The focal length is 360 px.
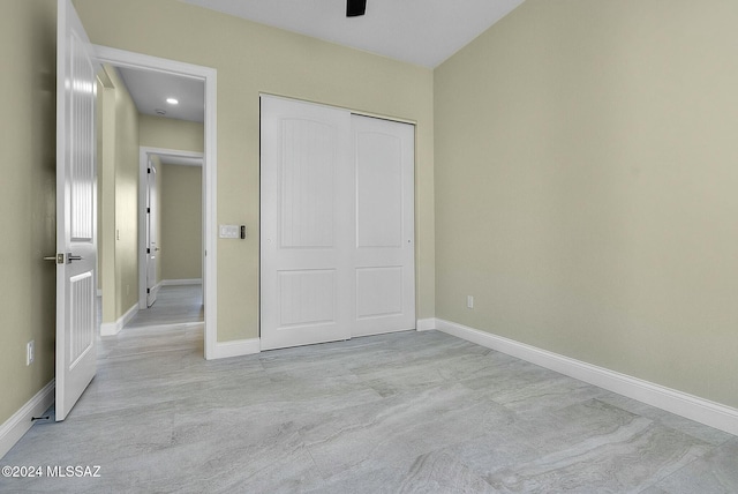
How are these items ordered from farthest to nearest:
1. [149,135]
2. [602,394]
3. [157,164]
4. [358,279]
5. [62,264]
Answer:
[157,164]
[149,135]
[358,279]
[602,394]
[62,264]

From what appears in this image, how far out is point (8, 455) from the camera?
1.65 metres

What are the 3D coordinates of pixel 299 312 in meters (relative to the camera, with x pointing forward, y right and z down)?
(3.47, -0.67, 0.63)

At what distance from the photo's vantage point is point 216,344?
3082mm

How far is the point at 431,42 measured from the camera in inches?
141

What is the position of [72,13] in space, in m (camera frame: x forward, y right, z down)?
(2.13, -1.75, -1.38)

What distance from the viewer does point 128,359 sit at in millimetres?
3061

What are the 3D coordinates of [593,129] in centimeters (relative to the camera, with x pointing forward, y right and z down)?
(252, 157, -82)

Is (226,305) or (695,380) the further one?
(226,305)

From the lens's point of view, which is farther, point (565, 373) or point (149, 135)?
point (149, 135)

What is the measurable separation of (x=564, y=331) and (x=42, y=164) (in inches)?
143

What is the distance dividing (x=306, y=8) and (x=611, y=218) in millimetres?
2912

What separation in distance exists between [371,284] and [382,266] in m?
0.23

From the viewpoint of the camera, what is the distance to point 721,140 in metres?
1.91

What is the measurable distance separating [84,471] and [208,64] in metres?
2.95

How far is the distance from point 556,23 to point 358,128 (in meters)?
1.91

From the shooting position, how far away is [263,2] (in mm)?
3008

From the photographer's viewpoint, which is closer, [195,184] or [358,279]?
[358,279]

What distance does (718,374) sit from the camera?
6.34 ft

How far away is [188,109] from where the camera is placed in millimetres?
5223

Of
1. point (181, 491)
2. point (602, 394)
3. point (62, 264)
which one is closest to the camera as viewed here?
point (181, 491)

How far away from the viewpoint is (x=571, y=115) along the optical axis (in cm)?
267

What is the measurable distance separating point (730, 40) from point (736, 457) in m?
2.06
